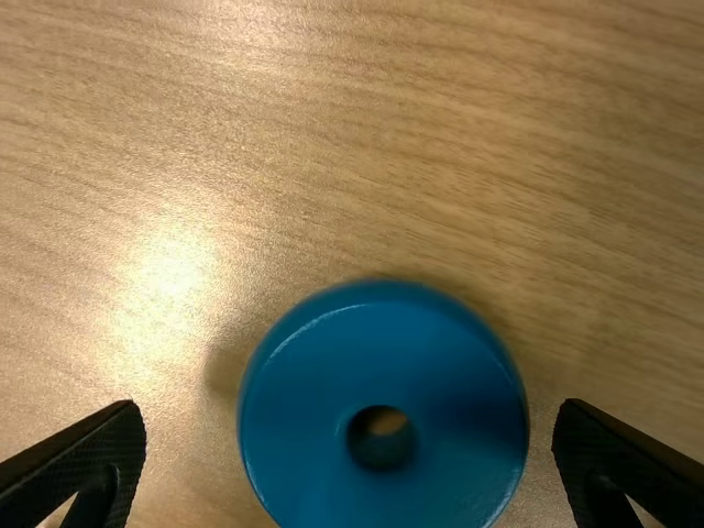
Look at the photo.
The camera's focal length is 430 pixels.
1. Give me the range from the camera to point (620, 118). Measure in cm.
The camera is 10.0 centimetres from point (620, 118).
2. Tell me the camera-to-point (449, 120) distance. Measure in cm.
About 10.3 centimetres.
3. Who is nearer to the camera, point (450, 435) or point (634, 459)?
Point (634, 459) is closest.
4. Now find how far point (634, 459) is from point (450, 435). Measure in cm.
Roughly 3.4 centimetres.
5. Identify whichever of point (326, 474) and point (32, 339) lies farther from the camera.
I'd go with point (32, 339).
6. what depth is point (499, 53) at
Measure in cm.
10.0 centimetres.
